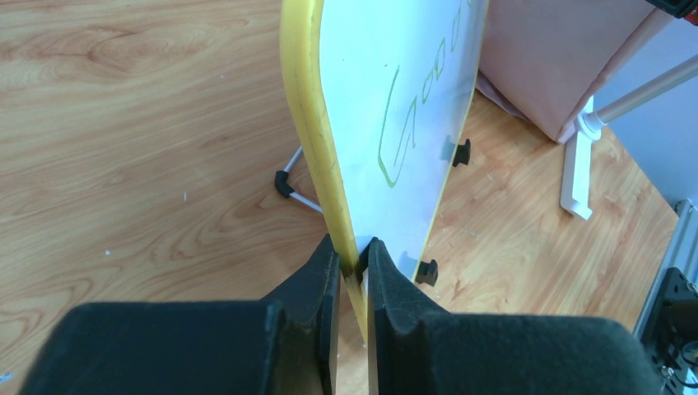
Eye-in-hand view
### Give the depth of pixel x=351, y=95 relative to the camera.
That's 9.3cm.

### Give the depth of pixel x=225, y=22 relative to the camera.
That's 35.4cm.

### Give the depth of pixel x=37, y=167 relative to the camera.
That's 24.1cm.

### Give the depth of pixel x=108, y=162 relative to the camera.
That's 26.2cm.

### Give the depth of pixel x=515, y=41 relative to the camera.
That's 41.1cm.

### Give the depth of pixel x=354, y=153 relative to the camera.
That's 10.4cm.

